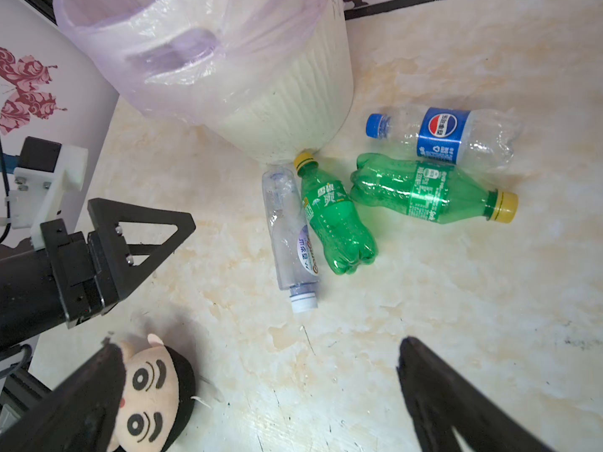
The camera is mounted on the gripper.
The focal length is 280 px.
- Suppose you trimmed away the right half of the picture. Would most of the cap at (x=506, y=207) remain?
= no
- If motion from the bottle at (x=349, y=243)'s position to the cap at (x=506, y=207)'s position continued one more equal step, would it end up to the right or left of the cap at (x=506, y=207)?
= right
